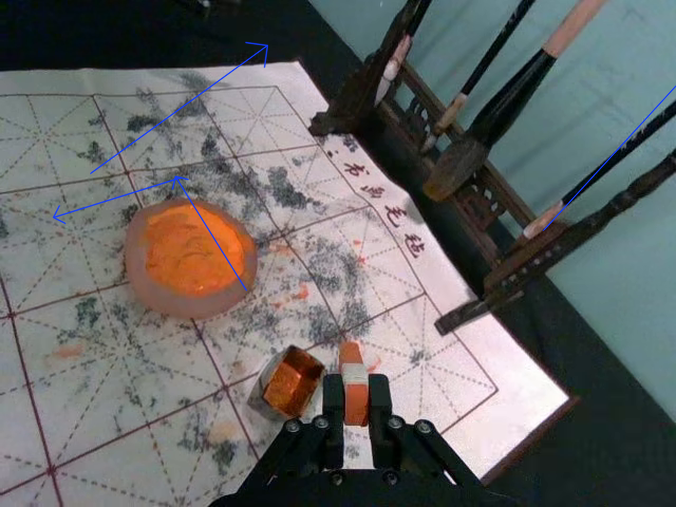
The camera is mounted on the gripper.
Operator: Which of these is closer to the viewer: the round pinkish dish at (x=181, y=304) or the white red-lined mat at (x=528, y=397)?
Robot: round pinkish dish
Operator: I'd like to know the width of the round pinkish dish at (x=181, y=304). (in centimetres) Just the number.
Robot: 9.2
